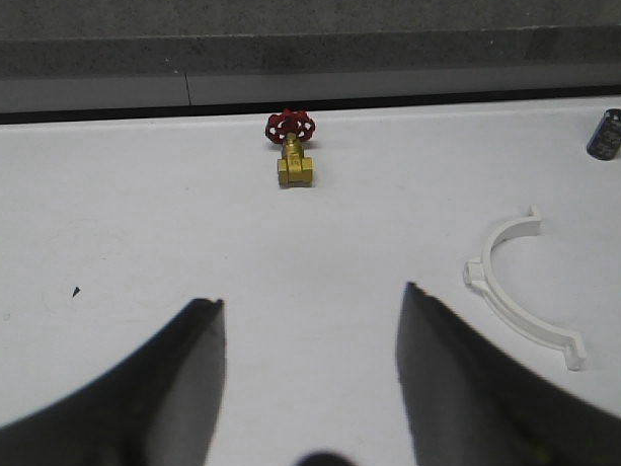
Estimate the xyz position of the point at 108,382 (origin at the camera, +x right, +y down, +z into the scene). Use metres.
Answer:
(-0.032, 0.024, 0.080)

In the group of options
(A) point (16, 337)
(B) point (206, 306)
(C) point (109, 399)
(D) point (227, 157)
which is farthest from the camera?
(D) point (227, 157)

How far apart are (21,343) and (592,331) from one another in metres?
0.431

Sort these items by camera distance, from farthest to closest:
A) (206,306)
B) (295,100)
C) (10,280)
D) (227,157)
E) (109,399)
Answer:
(295,100) → (227,157) → (10,280) → (206,306) → (109,399)

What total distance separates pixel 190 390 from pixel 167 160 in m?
0.453

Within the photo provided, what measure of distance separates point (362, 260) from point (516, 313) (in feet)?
0.419

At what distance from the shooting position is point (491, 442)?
7.4cm

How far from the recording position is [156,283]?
0.412 metres

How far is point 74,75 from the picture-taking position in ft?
1.672

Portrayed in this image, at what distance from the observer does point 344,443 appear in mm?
334

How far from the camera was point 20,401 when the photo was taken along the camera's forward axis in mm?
346

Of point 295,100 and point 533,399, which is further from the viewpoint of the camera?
point 295,100

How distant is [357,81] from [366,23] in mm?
64

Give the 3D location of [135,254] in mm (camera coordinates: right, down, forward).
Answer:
(-151, 19, 431)

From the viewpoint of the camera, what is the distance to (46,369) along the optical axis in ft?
1.187

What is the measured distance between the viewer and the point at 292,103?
57.4 centimetres

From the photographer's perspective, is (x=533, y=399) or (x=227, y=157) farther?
(x=227, y=157)

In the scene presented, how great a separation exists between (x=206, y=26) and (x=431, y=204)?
0.288 meters

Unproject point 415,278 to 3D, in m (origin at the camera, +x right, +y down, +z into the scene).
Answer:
(0.089, 0.038, 0.422)

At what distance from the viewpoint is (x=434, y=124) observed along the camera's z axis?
1.841 ft

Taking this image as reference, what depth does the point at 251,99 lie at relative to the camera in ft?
1.847

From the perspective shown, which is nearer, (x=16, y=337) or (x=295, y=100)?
(x=16, y=337)

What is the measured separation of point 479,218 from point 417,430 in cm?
39.1
